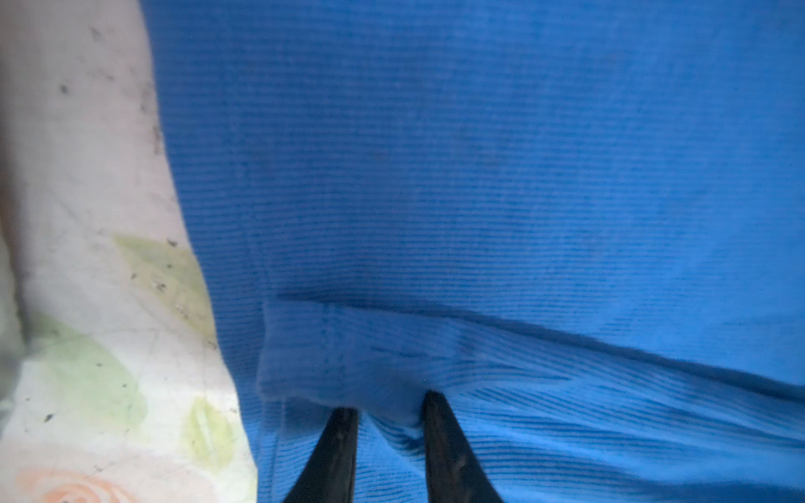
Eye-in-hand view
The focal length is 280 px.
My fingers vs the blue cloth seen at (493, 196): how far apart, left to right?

Right: 1 in.

